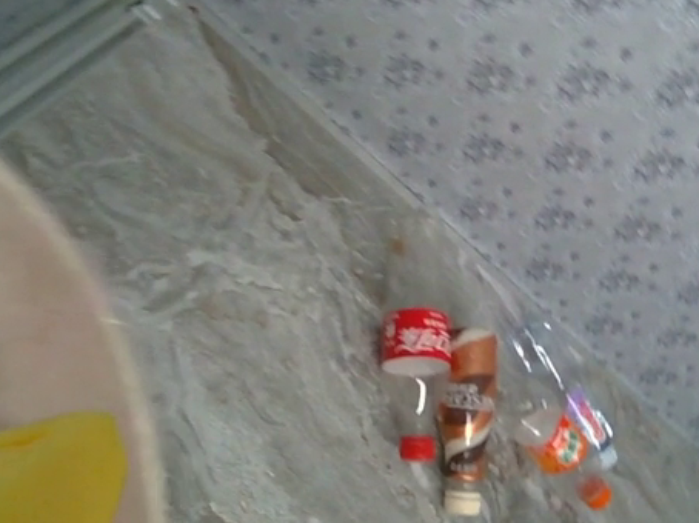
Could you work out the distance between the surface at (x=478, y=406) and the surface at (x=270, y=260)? about 22.9 centimetres
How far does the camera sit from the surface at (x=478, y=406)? about 55.0 centimetres
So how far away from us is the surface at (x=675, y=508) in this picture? about 74.9 centimetres
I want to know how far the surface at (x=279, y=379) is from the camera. about 51.4 centimetres
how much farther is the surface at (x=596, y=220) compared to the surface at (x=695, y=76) about 15.2 centimetres
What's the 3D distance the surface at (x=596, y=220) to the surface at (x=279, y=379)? about 37.1 centimetres
